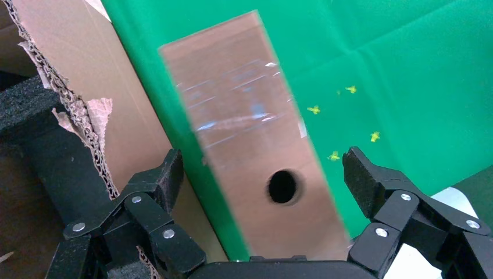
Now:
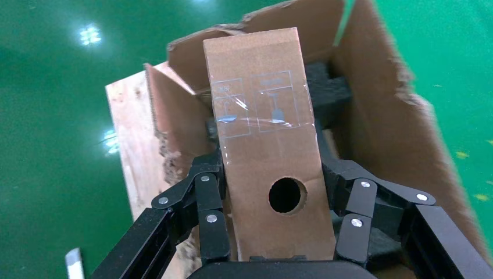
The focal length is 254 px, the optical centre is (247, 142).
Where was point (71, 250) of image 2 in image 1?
out of view
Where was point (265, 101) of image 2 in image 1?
moved
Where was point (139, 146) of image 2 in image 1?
out of view
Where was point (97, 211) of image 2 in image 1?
out of view
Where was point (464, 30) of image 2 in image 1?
out of view
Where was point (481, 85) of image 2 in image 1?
[286, 34]
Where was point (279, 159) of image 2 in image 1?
moved
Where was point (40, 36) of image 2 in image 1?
out of view
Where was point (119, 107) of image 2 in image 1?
out of view
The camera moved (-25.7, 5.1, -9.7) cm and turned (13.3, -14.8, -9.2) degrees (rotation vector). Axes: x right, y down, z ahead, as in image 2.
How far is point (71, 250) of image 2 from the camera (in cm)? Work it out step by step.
Match in image 1: out of view, so can't triangulate
Depth by eye ≈ 52.5 cm
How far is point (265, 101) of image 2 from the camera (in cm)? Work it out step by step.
Match in image 1: it moved, so can't triangulate
Depth by eye ≈ 14.0 cm
